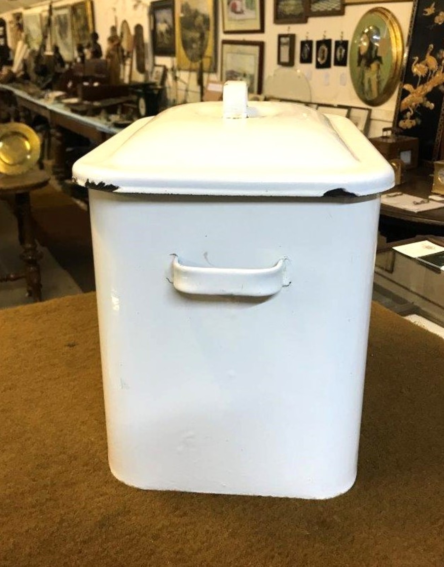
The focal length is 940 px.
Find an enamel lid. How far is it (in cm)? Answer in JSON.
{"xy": [238, 152], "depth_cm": 70.7}
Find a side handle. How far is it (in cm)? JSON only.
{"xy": [230, 280], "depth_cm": 70.5}
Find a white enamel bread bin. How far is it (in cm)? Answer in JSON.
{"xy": [234, 296], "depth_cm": 71.3}
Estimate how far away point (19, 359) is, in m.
0.91
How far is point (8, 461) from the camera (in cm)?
79.0
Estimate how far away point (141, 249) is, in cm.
71.3
